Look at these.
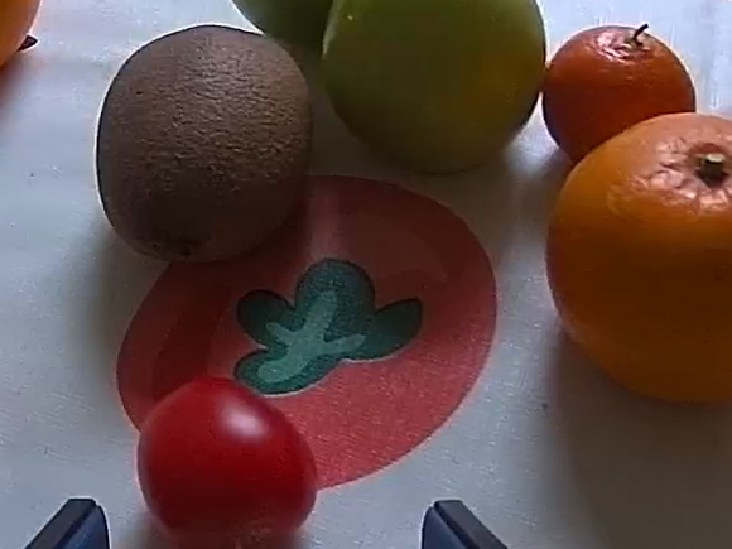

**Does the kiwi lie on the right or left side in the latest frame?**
Left

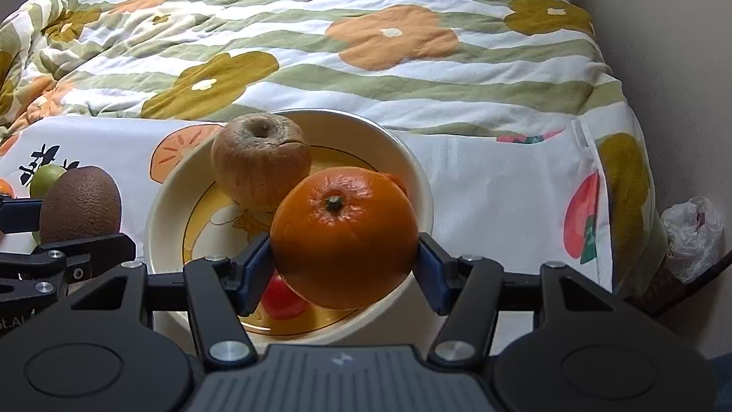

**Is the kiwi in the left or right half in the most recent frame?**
Left

